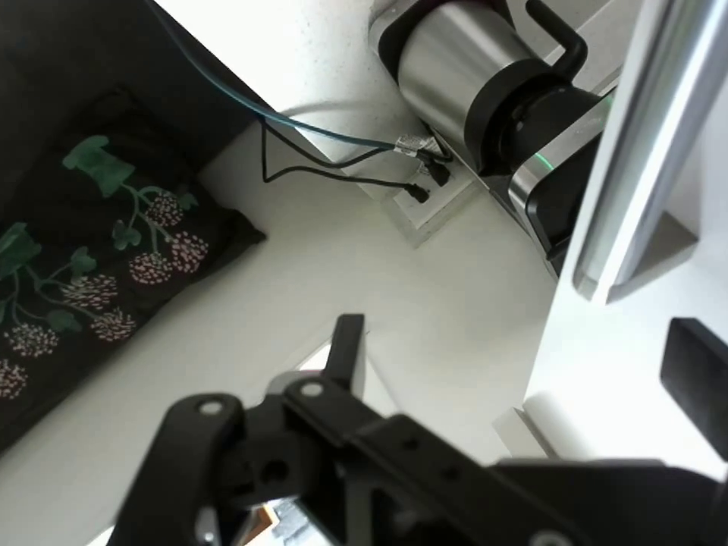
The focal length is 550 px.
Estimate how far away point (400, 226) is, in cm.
88.8
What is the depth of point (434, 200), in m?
0.865
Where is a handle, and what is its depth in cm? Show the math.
Pixel: (661, 143)
Opposite edges: (607, 120), (688, 156)
Size in pixels = √((688 − 607)² + (156 − 120)²) = 89 px
Real size ≈ 2.0 cm
Depth = focal length × real size ÷ size in pixels = 550 × 2.0 ÷ 89 = 12.4 cm
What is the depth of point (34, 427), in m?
1.123
